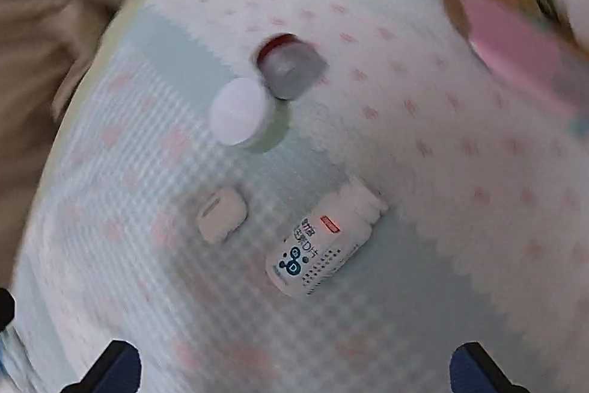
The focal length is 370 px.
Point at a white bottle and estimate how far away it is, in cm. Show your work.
Pixel: (323, 241)
Opposite edges: (278, 287), (371, 191)
Apparent span = √((371 − 278)² + (287 − 191)²) = 134 px
Actual span ≈ 11.0 cm
Distance = focal length × actual span ÷ apparent span = 370 × 11.0 ÷ 134 = 30.4 cm
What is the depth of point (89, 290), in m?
0.517
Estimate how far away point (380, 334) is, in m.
0.299
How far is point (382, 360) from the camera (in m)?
0.298
